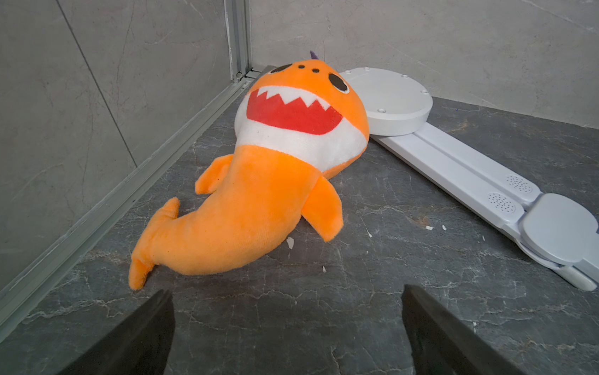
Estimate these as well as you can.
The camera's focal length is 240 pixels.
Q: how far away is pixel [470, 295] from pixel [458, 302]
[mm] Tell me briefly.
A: Straight-line distance, pixel [458, 302] to pixel [470, 295]: 13 mm.
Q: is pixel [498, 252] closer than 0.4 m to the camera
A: yes
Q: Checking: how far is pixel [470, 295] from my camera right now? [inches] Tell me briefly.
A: From where the picture was taken, pixel [470, 295] is about 7.5 in away.
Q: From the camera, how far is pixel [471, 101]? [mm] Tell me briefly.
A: The estimated depth of pixel [471, 101] from the camera is 430 mm.
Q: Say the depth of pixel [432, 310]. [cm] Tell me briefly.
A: The range from the camera to pixel [432, 310] is 8.6 cm.
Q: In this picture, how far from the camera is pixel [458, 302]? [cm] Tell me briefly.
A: Seen from the camera, pixel [458, 302] lies at a depth of 18.7 cm.
